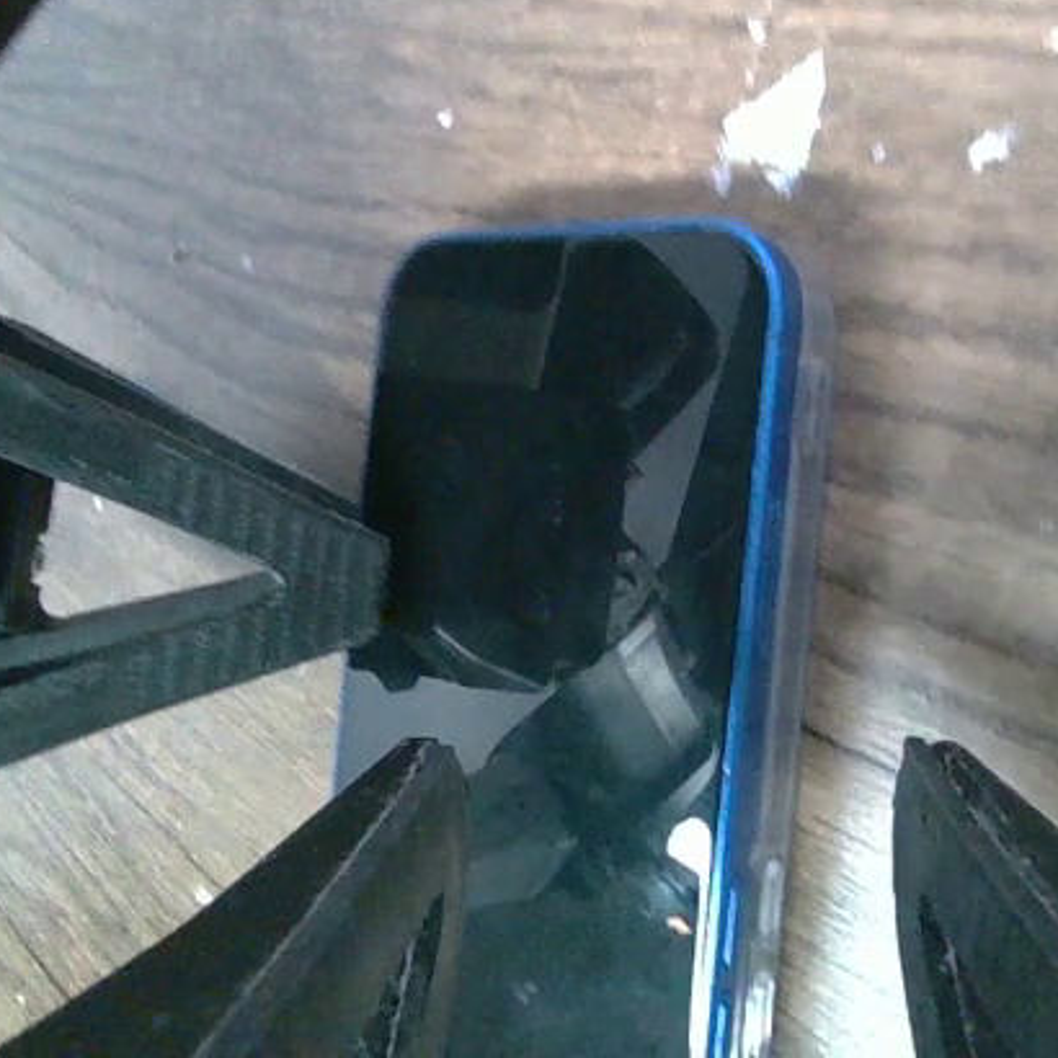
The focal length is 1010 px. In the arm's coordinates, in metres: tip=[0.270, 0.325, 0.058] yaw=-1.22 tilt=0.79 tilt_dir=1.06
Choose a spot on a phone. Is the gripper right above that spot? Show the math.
Phone: pixel (602, 419)
Spot straight below the gripper: (856, 742)
Gap right in the image: about -0.024 m
Gap up in the image: about 0.042 m
Image right, in the arm's axes = (cos(yaw), sin(yaw)) = (cos(-1.22), sin(-1.22)) = (0.344, -0.939)
Image up, in the arm's axes = (-sin(yaw), cos(yaw)) = (0.939, 0.344)
Move = gap right * image right + gap up * image up = -0.024 * (0.344, -0.939) + 0.042 * (0.939, 0.344) = (0.031, 0.037) m
Goal = tip + move = (0.270, 0.325) + (0.031, 0.037) = (0.301, 0.362) m
Length of the move = sqrt(0.031^2 + 0.037^2) = 0.048 m
Lined up (within 0.02 m)? 0.048 >= 0.02, so no
